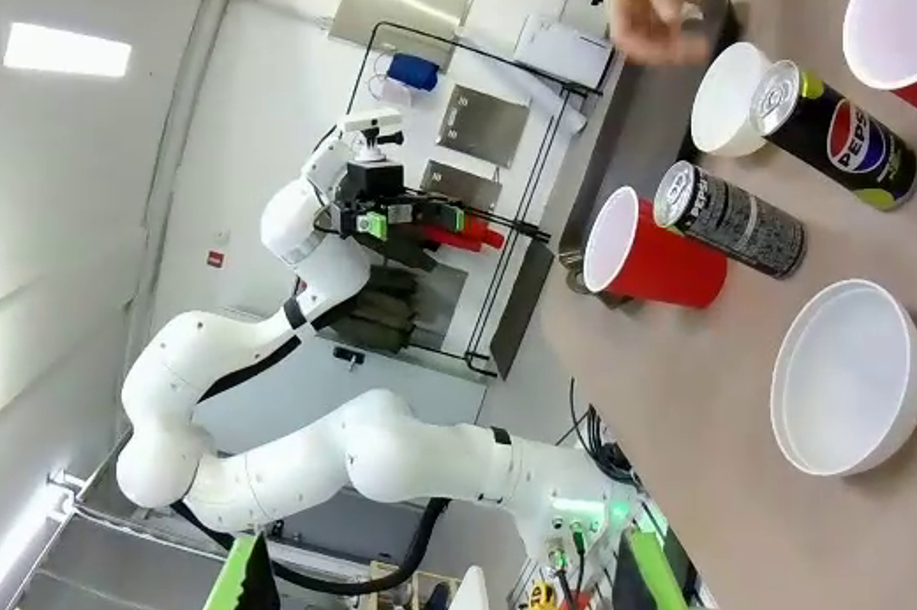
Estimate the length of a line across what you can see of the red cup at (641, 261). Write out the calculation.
True size: about 12.3 cm
Edge pixels: (593, 226), (703, 306)
Size in pixels = sqrt((703 - 593)^2 + (306 - 226)^2) = 136 px
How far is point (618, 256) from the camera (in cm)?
51.8
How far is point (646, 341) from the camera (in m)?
0.643
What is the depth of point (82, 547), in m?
2.859
